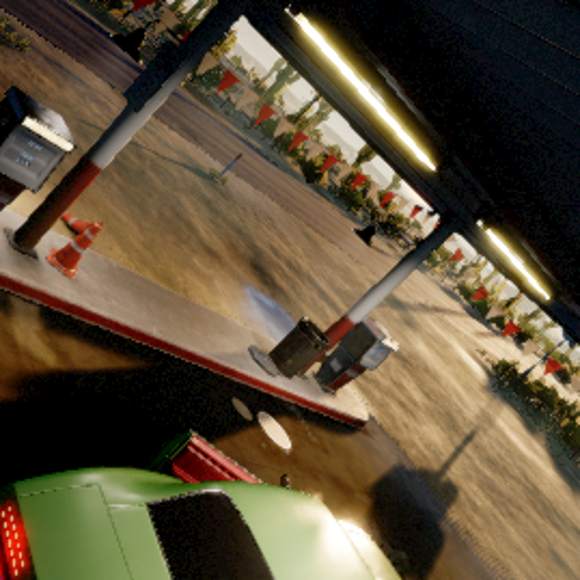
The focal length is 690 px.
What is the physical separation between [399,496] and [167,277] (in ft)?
18.3

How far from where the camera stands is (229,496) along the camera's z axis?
15.9 feet

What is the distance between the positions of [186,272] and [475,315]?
174 ft

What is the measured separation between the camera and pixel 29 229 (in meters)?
7.66

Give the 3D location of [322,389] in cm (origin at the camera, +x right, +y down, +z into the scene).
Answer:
(50, 176, 1327)

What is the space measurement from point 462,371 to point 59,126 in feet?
81.3

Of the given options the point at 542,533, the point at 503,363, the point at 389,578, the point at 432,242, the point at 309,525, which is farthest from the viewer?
the point at 503,363

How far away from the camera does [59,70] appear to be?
15.5 metres

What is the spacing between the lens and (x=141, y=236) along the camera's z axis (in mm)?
12046

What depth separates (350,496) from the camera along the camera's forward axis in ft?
35.8

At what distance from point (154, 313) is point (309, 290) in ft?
33.0

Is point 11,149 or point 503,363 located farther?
point 503,363

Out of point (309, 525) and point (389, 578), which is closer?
point (309, 525)

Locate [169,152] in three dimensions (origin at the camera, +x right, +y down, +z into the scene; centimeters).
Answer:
(-335, -380, 1822)

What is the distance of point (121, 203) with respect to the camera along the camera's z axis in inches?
492

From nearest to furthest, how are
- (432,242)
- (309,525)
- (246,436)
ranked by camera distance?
(309,525), (246,436), (432,242)

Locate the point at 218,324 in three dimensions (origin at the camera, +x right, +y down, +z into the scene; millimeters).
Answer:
(-1233, 518, 11367)

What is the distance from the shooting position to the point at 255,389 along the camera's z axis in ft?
36.5

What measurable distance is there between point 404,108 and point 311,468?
5782mm

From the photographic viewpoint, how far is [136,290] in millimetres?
9673

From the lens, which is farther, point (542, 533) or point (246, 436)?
point (542, 533)

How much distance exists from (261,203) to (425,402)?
8.12 metres

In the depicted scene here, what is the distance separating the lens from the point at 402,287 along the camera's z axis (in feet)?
115
